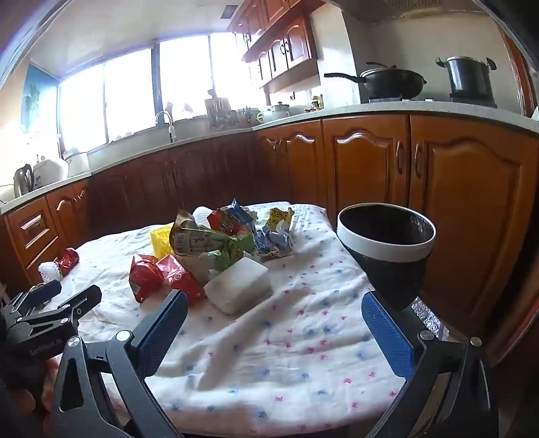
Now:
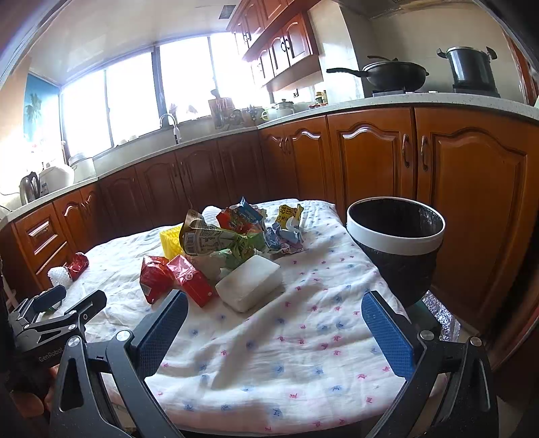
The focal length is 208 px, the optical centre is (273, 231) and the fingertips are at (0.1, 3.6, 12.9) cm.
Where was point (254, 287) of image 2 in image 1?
[242, 289]
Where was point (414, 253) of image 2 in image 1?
[404, 260]
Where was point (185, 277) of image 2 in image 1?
[174, 277]
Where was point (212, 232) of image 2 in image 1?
[202, 233]
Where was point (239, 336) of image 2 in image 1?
[225, 338]
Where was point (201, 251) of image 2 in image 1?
[191, 252]
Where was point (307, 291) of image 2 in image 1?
[295, 295]
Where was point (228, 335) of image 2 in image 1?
[215, 336]
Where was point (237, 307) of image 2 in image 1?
[225, 309]
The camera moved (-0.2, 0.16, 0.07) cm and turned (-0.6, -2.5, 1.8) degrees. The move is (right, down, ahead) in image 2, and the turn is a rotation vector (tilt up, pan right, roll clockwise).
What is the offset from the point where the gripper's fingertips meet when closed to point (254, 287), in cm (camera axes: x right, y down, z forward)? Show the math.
In image 1: (242, 289)
Lens distortion: small
Without the rotation = (242, 289) rotated by (0.6, 2.5, -1.8) degrees = (253, 287)
Disparity in x = 253 - 254 = -1 px, too small to triangulate
Depth ≈ 24.1 cm
Right of the camera ≈ -2.3 cm
Down from the camera ≈ 6.7 cm
Offset = (right, down, depth) - fingertips = (-2.3, 6.7, 24.1) - (0.1, 3.6, 12.9) = (-2.4, 3.1, 11.2) cm
Is that point where the fingertips would close? no
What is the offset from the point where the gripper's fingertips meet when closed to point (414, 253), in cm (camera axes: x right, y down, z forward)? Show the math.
In image 1: (404, 260)
Lens distortion: too large to triangulate
Depth ≈ 26.0 cm
Right of the camera ≈ 21.2 cm
Down from the camera ≈ 3.3 cm
Offset = (right, down, depth) - fingertips = (21.2, 3.3, 26.0) - (0.1, 3.6, 12.9) = (21.1, -0.3, 13.1) cm
Is that point where the fingertips would close? no
